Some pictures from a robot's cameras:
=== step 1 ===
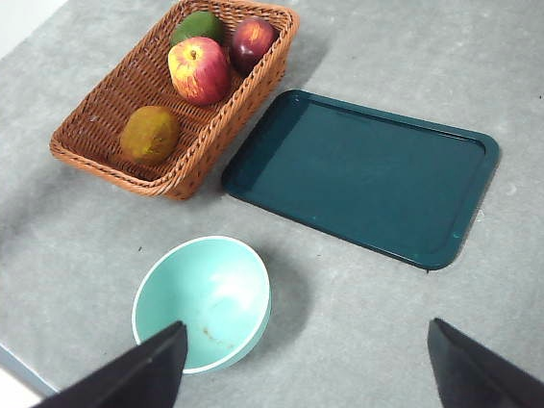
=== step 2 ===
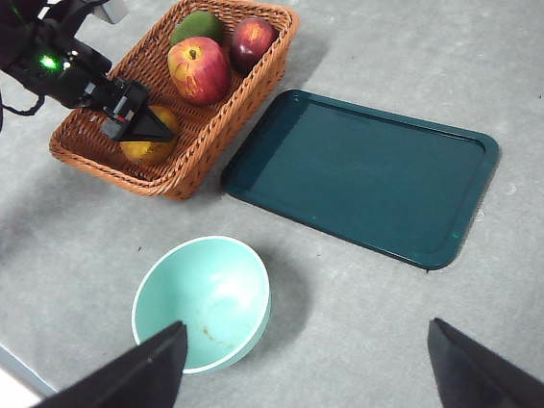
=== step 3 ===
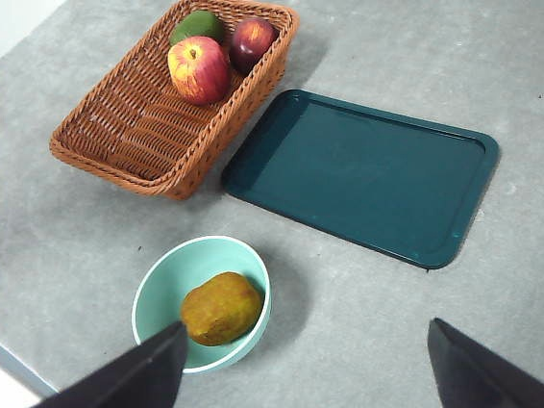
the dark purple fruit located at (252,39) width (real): 60 mm
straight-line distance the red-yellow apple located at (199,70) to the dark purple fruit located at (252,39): 72 mm
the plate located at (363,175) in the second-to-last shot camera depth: 456 mm
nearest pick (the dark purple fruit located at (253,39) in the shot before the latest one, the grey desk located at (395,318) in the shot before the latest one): the grey desk
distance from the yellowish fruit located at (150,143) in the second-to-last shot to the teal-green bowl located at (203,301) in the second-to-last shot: 193 mm
